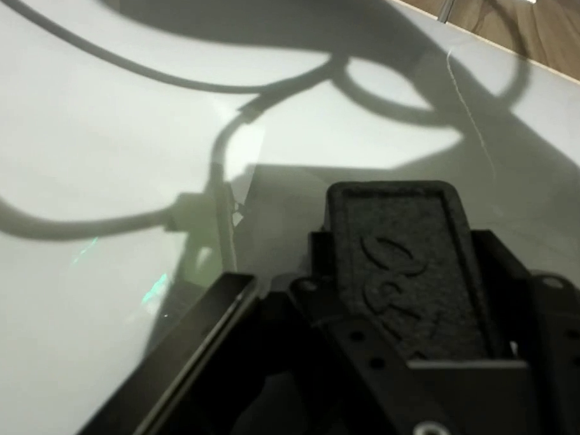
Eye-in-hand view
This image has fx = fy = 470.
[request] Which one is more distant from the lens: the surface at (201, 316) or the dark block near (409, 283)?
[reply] Probably the dark block near (409, 283).
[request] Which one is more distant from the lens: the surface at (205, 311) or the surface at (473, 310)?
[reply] Probably the surface at (473, 310).
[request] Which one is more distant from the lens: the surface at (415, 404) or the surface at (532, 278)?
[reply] Probably the surface at (532, 278).
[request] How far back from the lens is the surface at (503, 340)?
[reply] Looks like 12.9 centimetres.
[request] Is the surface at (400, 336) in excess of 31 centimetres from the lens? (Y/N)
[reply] N
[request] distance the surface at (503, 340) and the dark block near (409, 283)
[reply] They're about 3.0 centimetres apart.
